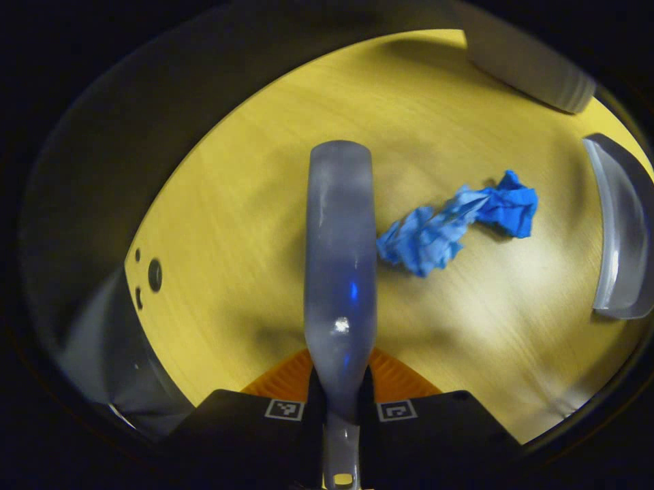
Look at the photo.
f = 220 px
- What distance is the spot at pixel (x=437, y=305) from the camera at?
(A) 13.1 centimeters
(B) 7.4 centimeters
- (A) 13.1 centimeters
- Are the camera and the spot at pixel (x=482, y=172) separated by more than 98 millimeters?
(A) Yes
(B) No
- (A) Yes
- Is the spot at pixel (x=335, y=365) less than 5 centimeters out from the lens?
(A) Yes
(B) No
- (B) No
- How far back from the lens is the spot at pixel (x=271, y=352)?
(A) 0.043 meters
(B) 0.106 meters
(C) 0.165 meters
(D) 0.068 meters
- (C) 0.165 meters
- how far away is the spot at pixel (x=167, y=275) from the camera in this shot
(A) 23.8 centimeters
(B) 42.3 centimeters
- (A) 23.8 centimeters
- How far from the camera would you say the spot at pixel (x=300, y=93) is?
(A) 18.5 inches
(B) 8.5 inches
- (B) 8.5 inches
